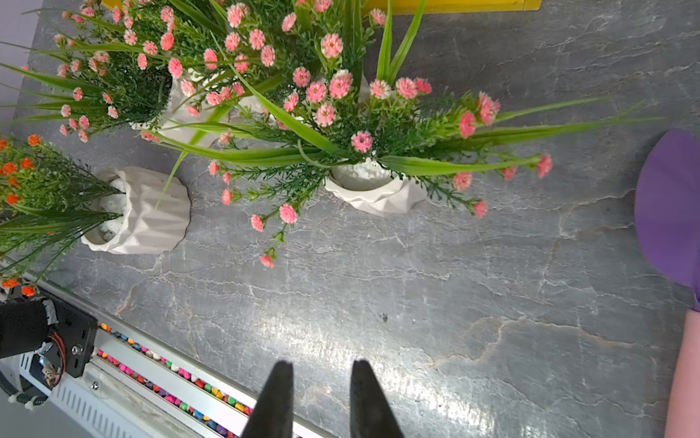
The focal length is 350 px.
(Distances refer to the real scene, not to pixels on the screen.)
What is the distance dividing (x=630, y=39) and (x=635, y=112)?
53mm

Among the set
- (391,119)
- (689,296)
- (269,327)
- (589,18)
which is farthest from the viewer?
(269,327)

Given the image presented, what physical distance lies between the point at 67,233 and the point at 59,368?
266 mm

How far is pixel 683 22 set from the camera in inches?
10.24

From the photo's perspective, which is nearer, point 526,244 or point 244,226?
point 526,244

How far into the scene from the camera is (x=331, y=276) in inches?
13.23

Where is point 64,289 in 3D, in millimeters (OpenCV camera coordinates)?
(-404, 92, 464)

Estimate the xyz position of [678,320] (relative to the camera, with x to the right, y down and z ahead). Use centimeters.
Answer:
(21.4, 6.0, 25.7)

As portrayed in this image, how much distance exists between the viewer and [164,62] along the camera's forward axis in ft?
0.796

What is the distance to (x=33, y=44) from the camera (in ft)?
1.765

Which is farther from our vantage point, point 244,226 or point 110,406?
point 110,406

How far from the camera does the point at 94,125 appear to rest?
10.67 inches

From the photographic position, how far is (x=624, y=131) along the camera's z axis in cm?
26.9

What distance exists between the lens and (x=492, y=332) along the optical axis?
29.1 cm

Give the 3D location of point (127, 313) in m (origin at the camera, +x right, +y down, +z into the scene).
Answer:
(-0.279, 0.109, 0.421)

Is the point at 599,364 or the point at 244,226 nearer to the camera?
the point at 599,364

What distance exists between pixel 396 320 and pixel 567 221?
0.151 metres

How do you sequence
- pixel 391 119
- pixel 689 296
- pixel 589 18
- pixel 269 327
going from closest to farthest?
1. pixel 391 119
2. pixel 689 296
3. pixel 589 18
4. pixel 269 327

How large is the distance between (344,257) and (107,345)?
0.340 metres

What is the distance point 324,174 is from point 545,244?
180 millimetres

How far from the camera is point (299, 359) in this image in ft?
1.122

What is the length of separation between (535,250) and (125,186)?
0.376m

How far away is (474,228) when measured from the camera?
298 mm
